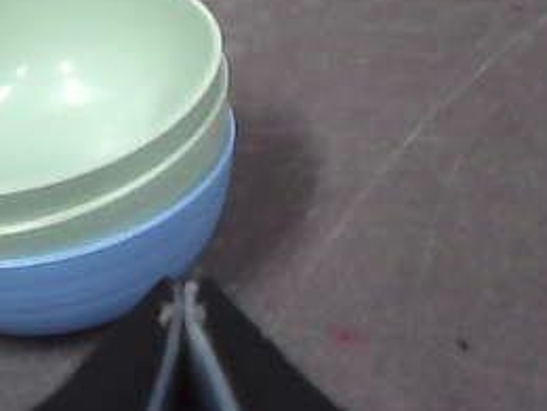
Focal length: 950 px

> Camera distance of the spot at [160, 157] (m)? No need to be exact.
Around 0.29 meters
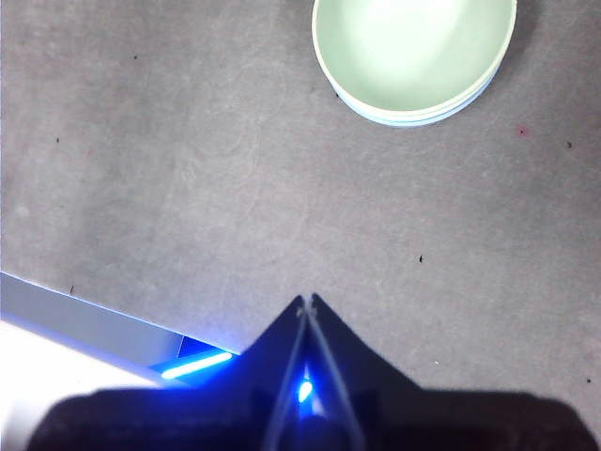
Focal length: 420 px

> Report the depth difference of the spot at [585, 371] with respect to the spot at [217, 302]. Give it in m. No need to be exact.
Around -0.07 meters
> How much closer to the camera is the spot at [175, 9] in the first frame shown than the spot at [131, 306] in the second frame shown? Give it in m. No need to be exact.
0.08 meters
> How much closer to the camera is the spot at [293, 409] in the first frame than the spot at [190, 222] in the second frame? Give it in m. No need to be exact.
0.32 meters
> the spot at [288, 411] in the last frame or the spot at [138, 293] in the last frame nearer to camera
The spot at [288, 411] in the last frame
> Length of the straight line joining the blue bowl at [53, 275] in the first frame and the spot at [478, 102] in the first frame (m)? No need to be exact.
Around 0.23 meters
